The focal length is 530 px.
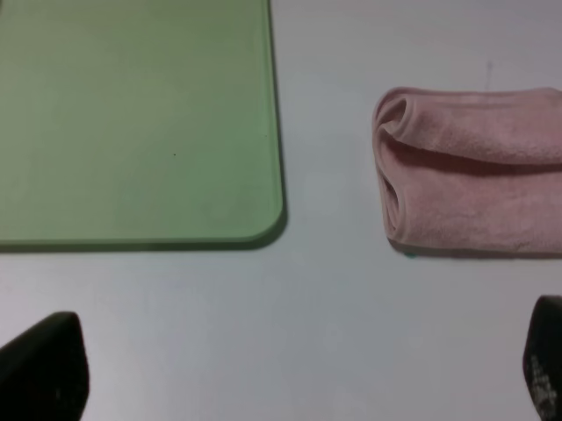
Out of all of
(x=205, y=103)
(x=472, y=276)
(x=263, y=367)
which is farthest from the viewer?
(x=205, y=103)

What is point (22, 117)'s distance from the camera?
459 millimetres

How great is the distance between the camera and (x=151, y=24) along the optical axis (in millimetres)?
534

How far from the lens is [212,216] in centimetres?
42.0

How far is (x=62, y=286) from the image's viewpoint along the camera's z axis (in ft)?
1.258

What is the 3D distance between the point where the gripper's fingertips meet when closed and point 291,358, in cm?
25.4

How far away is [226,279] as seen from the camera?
396mm

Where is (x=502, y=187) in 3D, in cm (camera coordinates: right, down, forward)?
(17.9, -2.2, 44.3)

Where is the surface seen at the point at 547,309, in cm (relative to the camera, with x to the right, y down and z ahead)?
(5.4, 2.0, 11.2)

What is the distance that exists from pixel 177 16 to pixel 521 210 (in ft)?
1.230

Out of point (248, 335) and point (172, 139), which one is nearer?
point (248, 335)

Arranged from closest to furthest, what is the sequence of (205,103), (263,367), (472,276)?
(263,367)
(472,276)
(205,103)

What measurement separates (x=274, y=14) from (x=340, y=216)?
0.254m

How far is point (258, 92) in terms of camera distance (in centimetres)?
49.5

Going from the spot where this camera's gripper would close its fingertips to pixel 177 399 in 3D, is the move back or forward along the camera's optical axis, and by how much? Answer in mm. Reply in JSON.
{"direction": "forward", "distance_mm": 224}

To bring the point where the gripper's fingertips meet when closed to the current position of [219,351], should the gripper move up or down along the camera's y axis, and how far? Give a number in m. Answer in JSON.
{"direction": "down", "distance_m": 0.064}

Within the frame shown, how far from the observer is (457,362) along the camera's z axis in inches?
14.79

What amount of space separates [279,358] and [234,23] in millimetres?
346

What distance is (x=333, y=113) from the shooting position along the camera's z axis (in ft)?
1.621

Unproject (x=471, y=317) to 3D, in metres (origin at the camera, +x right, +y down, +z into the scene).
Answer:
(0.136, 0.076, 0.395)

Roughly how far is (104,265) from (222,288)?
8.9 centimetres

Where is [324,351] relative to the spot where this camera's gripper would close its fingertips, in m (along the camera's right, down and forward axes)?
(0.024, 0.065, 0.249)

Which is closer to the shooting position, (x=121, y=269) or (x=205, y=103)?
(x=121, y=269)

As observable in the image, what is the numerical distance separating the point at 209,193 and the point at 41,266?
13.4 cm

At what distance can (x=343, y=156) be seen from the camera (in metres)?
0.467

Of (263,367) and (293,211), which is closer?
(263,367)

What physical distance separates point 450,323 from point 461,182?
121mm
